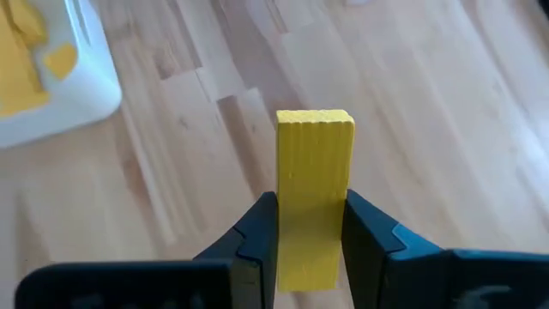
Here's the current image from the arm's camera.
Query: Would the yellow block at (315, 132) go between two walls 4.3 centimeters apart? (Y/N)
Result: Y
Query: the depth at the yellow block at (315, 132)? (Unit: centimetres)
Result: 8.3 centimeters
